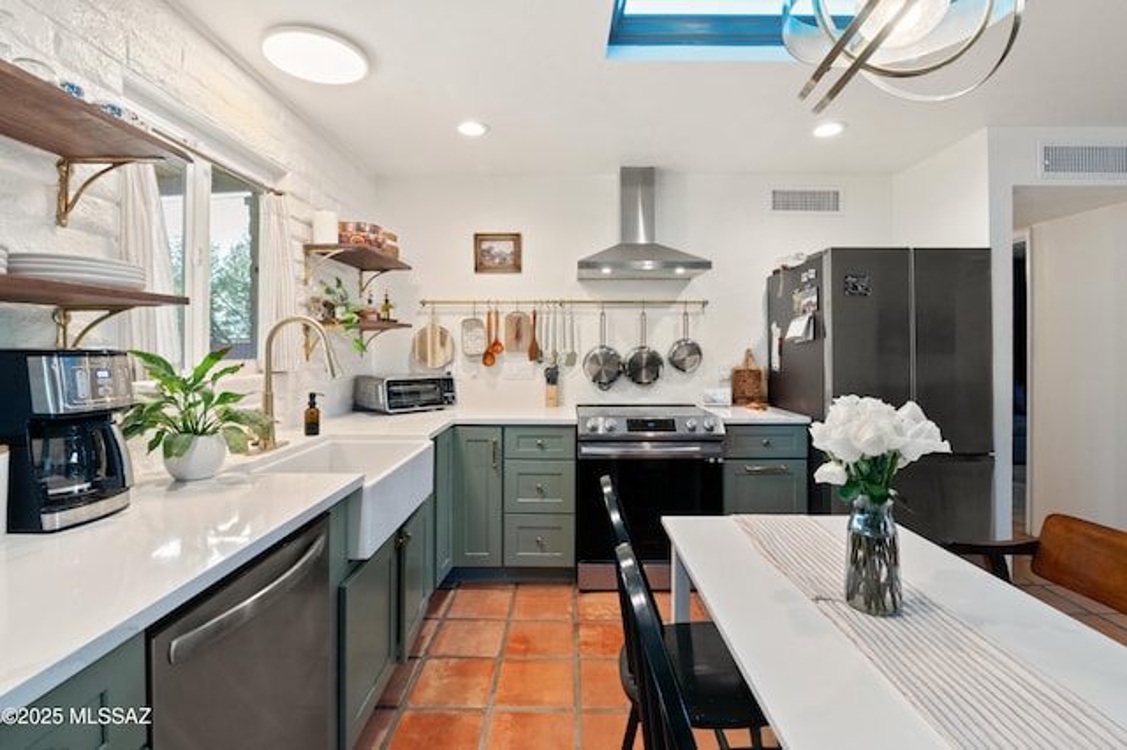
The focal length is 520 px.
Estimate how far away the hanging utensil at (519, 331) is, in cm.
336.9
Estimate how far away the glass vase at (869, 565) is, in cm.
97.5
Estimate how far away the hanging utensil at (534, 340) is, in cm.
335.2
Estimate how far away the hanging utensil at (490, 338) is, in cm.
335.5
